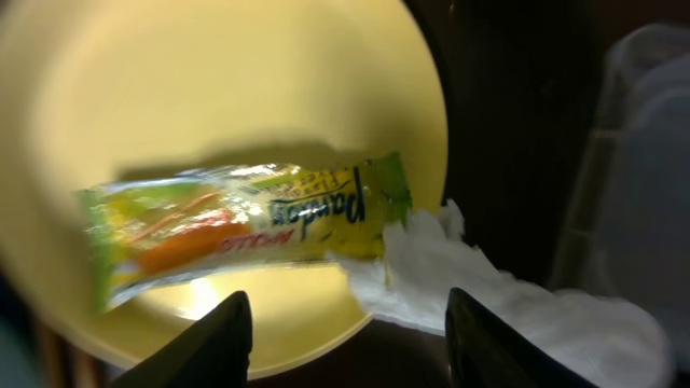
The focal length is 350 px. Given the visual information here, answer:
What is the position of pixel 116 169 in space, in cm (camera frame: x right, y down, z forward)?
(-10.0, -1.0, 15.5)

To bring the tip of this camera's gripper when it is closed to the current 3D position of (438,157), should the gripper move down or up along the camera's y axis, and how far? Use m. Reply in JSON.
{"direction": "up", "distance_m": 0.049}

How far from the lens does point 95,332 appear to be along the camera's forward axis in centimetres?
14.8

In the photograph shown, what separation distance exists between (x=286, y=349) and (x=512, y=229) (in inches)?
4.53

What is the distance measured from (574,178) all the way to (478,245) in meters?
0.052

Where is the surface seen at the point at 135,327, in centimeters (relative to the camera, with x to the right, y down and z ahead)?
(-9.2, 6.0, 15.5)

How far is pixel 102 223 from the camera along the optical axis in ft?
0.480

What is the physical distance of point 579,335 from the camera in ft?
0.398

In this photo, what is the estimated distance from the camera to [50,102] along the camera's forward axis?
151 millimetres

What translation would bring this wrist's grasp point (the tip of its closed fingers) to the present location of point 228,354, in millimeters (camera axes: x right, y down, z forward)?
(-26, 3, -14)

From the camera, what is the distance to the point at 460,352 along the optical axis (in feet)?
0.267

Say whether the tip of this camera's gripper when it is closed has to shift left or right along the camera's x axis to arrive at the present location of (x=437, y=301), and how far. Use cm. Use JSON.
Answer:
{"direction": "right", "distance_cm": 3.3}

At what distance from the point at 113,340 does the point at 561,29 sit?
0.791ft

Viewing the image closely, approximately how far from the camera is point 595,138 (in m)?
0.156

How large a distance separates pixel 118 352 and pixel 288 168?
0.355ft

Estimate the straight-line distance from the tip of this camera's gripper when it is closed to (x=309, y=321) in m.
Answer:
0.067

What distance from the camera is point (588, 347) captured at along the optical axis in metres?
0.121

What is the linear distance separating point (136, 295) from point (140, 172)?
55 millimetres

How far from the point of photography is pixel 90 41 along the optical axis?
0.482 ft

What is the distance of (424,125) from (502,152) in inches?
1.70

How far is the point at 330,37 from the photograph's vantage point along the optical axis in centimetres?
14.9

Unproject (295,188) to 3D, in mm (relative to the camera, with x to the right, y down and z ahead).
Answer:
(-18, -2, 141)
